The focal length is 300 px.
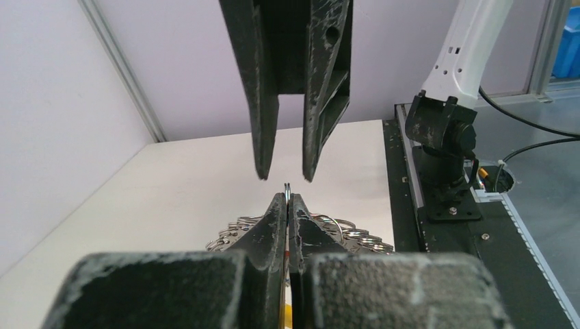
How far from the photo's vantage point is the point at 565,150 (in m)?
0.492

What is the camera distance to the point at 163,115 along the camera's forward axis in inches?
35.79

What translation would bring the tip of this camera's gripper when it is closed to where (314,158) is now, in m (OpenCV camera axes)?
(0.015, -0.022, 0.022)

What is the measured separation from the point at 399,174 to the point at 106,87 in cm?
77.1

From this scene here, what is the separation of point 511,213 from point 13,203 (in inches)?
34.12

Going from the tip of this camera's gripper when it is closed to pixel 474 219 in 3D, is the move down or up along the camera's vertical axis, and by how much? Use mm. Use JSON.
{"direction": "down", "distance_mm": 56}

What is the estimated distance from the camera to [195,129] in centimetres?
91.3

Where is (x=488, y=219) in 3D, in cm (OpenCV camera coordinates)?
(27.2, 7.3, 40.7)

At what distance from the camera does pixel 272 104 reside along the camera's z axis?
19.4 cm

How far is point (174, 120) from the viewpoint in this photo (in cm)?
91.2

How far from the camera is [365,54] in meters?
0.697

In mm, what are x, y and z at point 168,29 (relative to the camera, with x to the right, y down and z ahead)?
(-317, -352, 749)

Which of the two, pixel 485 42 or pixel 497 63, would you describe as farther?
pixel 497 63

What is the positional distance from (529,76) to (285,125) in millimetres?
583

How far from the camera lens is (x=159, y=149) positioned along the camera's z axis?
0.858m

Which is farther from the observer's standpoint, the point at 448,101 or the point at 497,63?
the point at 497,63

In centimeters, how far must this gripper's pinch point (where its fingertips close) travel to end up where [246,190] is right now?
46.0

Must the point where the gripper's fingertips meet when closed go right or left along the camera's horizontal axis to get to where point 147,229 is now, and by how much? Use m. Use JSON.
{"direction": "left", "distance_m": 0.276}

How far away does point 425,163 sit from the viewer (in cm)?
46.4

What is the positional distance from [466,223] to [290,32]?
0.372 m

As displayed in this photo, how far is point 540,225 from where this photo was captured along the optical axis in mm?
388

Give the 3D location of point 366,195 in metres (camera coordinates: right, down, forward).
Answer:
(0.128, 0.049, 0.512)

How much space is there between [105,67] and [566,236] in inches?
39.68

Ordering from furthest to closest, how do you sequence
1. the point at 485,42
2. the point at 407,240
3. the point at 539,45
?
the point at 539,45
the point at 407,240
the point at 485,42

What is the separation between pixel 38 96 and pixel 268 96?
27.46 inches

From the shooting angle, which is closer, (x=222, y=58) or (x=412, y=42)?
(x=412, y=42)

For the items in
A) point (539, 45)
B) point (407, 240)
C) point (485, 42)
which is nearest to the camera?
point (485, 42)
